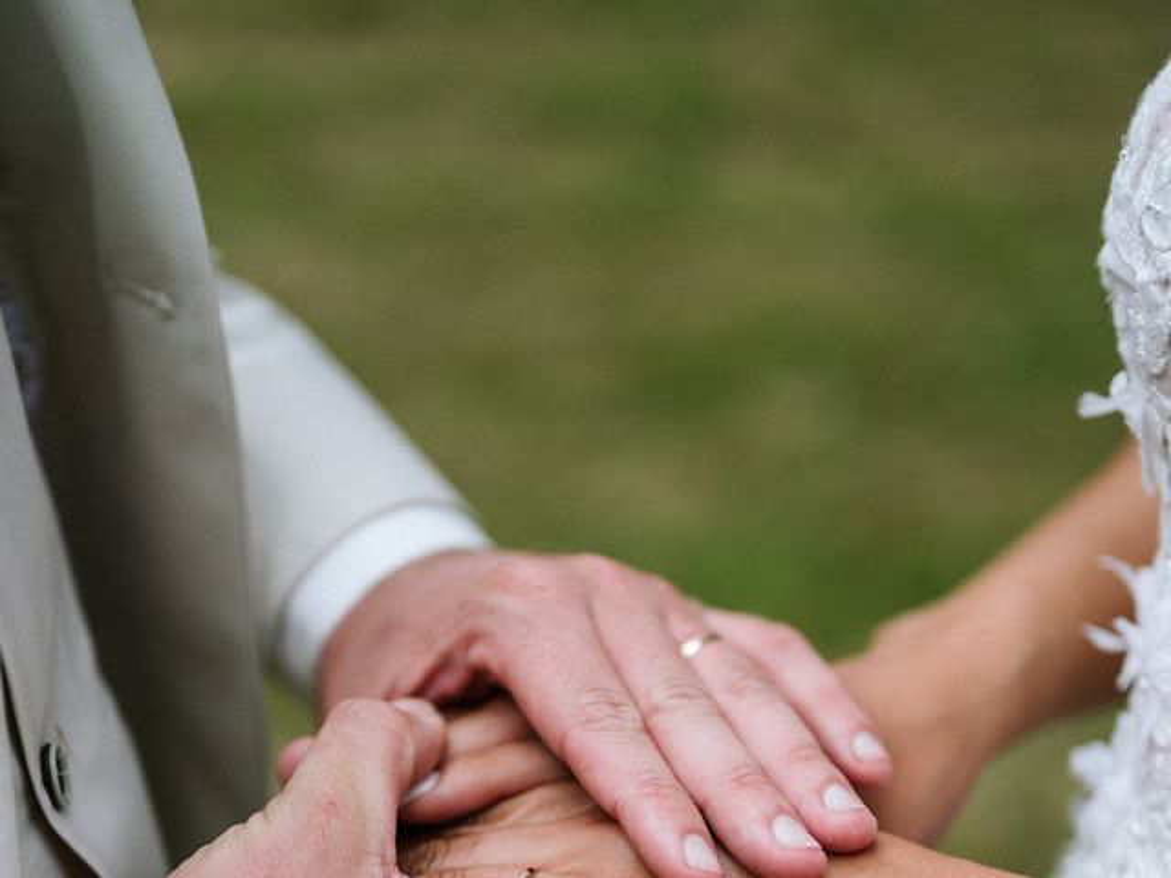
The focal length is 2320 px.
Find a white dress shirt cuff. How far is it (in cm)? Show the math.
Location: (361, 578)
Edge pixels: (275, 655), (456, 507)
Span in the image = sqrt((456 - 275)^2 + (655 - 507)^2) = 234 px
Physical span ≈ 10.0 cm
Depth = focal length * physical span / span in the image = 2320 * 10.0 / 234 = 99.1 cm
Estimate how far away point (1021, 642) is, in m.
0.96
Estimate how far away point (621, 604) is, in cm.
88.1
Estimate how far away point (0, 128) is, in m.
0.81
